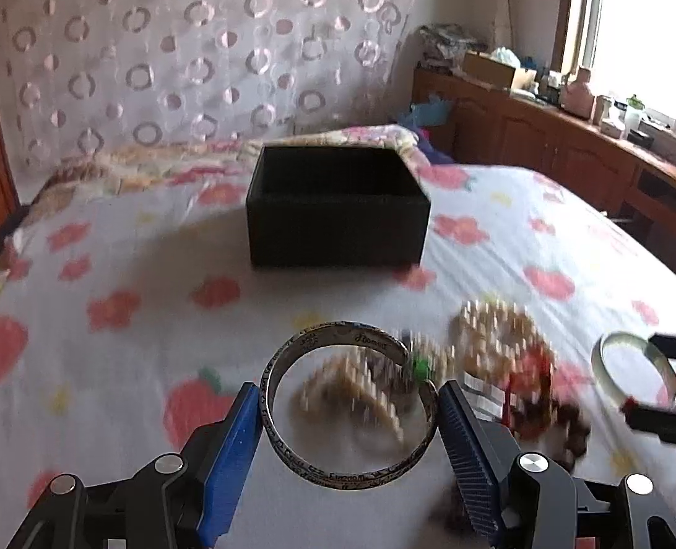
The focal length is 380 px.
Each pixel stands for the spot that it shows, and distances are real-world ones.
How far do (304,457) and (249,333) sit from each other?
8.9 centimetres

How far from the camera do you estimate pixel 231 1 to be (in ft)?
5.024

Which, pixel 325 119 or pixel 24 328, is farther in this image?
pixel 325 119

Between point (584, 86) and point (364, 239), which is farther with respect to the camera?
point (584, 86)

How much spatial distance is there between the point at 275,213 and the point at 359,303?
0.270 ft

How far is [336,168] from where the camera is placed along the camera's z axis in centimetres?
35.8

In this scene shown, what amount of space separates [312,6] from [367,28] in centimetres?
34.4

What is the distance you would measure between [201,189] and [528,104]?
5.153ft

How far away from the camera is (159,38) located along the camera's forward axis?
1504 millimetres

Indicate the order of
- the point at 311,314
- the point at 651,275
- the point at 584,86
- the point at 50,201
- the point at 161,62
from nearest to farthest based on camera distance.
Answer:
the point at 311,314 → the point at 651,275 → the point at 50,201 → the point at 584,86 → the point at 161,62

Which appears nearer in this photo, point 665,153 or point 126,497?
point 126,497

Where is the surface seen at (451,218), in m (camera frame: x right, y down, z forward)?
(0.112, -0.056, 0.362)

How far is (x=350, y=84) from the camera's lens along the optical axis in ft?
6.608

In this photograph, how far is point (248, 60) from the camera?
1.766 metres

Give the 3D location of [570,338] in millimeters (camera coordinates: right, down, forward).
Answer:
(166, 44, 233)

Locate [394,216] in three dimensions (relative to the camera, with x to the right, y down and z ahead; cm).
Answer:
(3.8, -4.0, 25.9)

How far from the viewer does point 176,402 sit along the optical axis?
0.182 m

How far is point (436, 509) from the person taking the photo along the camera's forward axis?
0.467 feet

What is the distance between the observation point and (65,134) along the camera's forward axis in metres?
1.558

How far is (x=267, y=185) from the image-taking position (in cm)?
35.2

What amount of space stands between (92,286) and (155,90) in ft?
6.148

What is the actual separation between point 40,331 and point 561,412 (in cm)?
34.5

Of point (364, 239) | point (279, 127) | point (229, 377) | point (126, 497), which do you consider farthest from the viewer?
point (279, 127)
